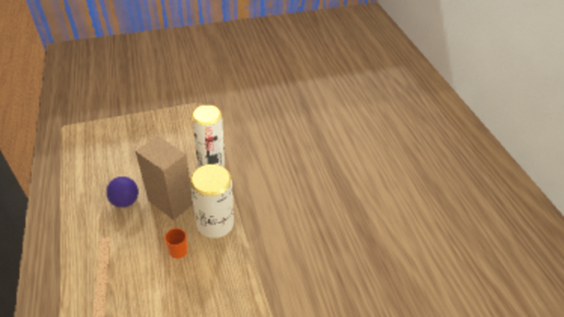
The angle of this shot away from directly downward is 44 degrees.
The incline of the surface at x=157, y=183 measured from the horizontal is 90 degrees.
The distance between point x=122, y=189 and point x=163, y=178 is 10 cm.
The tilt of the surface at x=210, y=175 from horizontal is 0 degrees.
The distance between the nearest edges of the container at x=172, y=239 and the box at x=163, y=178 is 5 cm.
